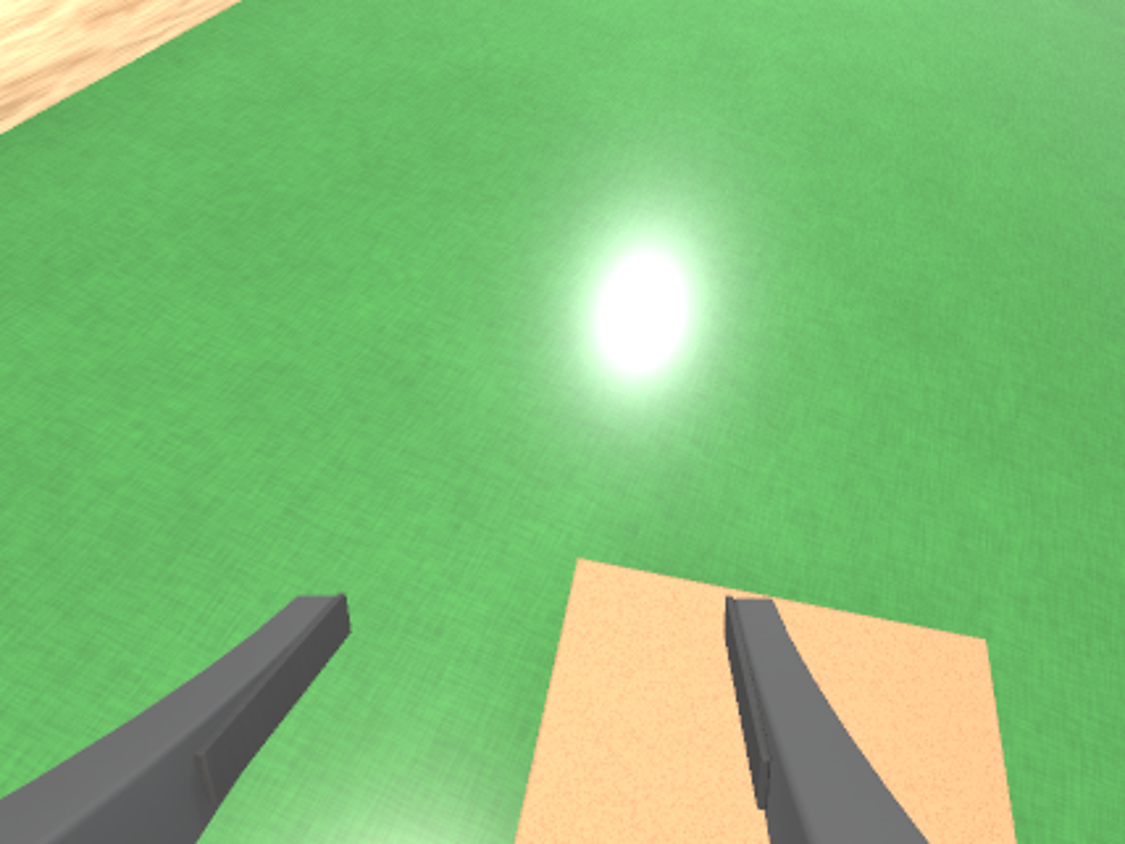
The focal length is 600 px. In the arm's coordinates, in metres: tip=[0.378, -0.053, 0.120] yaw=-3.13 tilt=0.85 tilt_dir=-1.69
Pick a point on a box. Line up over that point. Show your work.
Box: at (682, 834)
Going straight down, the gripper lands at: (537, 721)
Gap right in the picture ≈ 0.050 m
Gap up in the picture ≈ -0.035 m
Picture right, in the arm's axes = (cos(yaw), sin(yaw)) = (cos(-3.13), sin(-3.13)) = (-1.000, -0.012)
Picture up, in the arm's axes = (-sin(yaw), cos(yaw)) = (0.012, -1.000)
Move = gap right * picture right + gap up * picture up = 0.050 * (-1.000, -0.012) + (-0.035) * (0.012, -1.000) = (-0.050, 0.034) m
Goal = tip + move = (0.378, -0.053) + (-0.050, 0.034) = (0.328, -0.019) m
Distance to move = sqrt((-0.050)^2 + 0.034^2) = 0.060 m
Lined up before moving (within 0.02 m)? 0.060 >= 0.02, so no
